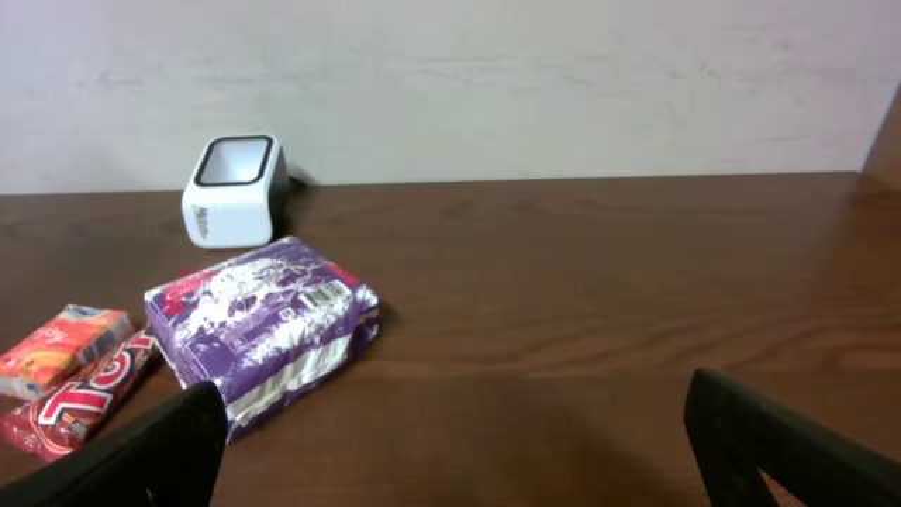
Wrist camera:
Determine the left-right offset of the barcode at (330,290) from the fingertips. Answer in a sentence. It's 8.0 centimetres left.
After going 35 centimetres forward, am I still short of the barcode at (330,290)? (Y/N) N.
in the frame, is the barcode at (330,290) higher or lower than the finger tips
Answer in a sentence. In the frame, the barcode at (330,290) appears higher than the finger tips.
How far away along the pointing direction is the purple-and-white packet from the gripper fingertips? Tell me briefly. Roughly 16.5 centimetres.
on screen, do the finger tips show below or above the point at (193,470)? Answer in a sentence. The finger tips appear above the point at (193,470) in the image.
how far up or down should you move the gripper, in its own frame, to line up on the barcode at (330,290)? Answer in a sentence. Go 8.2 centimetres down.
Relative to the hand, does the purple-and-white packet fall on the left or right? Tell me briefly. Left, no doubt.
